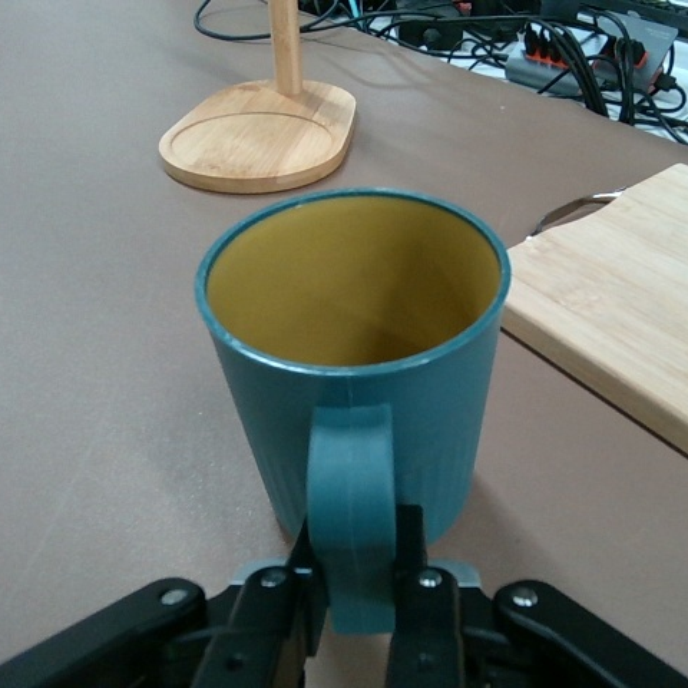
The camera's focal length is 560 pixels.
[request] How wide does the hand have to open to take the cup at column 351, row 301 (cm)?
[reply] 7.2 cm
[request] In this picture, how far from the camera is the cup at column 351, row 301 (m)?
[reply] 0.198 m
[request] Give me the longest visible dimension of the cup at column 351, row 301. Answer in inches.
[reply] 4.7 in
